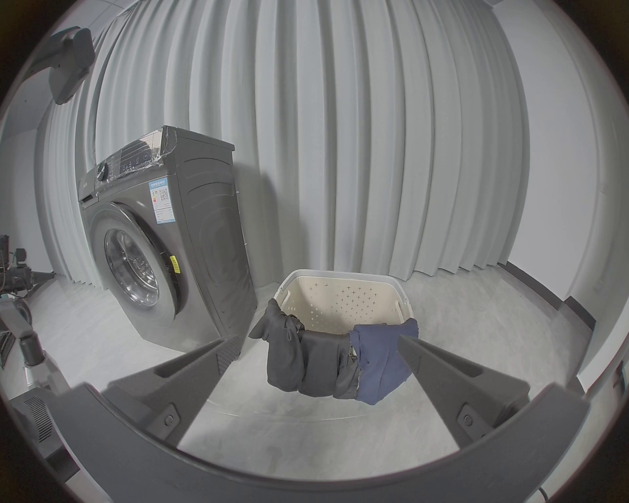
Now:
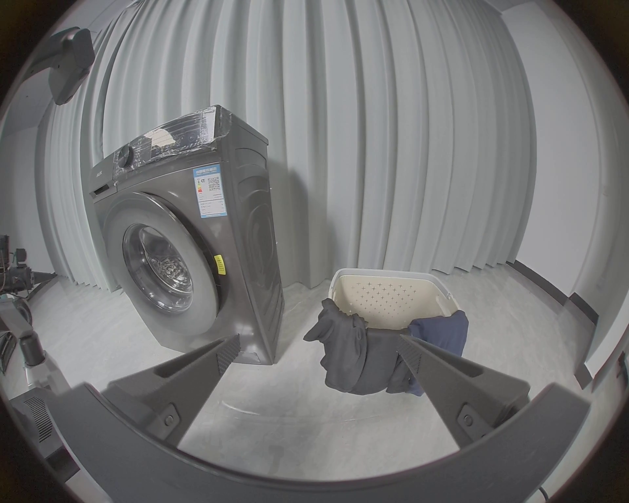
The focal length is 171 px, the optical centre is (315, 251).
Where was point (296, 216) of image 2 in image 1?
[269, 218]
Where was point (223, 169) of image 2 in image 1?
[171, 181]
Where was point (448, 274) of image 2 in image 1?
[431, 275]
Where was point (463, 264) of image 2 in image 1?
[448, 265]
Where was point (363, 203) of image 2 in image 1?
[336, 204]
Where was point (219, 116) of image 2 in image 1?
[165, 135]
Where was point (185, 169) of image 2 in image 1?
[143, 182]
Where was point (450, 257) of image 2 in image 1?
[432, 258]
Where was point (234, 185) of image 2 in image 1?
[182, 194]
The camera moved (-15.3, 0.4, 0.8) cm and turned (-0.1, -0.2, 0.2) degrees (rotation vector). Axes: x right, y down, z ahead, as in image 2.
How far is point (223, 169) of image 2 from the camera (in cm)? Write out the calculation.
Match in image 1: (171, 181)
Lens distortion: too large to triangulate
Depth by eye: about 30.2 cm
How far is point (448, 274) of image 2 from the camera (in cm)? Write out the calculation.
Match in image 1: (431, 275)
Lens distortion: too large to triangulate
Depth by eye: about 110.0 cm
